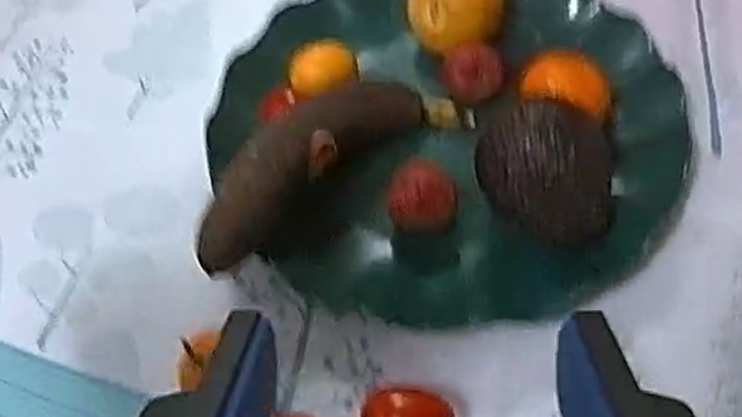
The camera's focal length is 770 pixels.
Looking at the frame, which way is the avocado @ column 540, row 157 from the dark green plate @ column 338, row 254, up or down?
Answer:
up
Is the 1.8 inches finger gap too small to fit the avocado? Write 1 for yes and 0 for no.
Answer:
1
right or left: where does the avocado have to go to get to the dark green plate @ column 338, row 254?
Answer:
left
